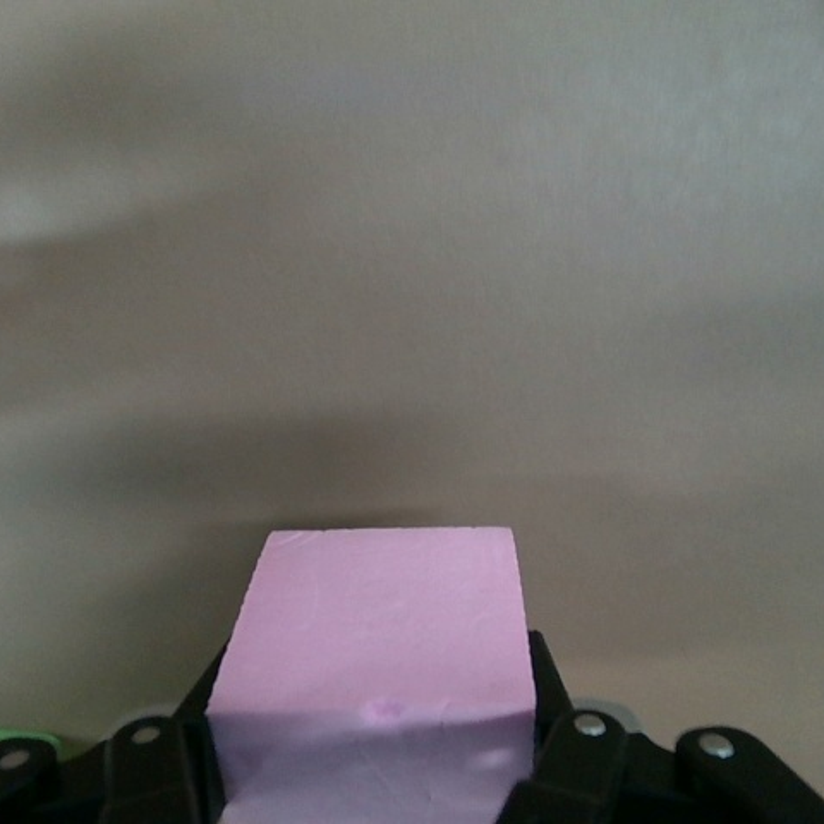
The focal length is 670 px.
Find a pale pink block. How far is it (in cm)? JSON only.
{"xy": [371, 702], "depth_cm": 11.5}
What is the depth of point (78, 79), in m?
0.22
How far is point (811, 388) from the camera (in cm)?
24.0
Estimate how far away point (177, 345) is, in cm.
24.2
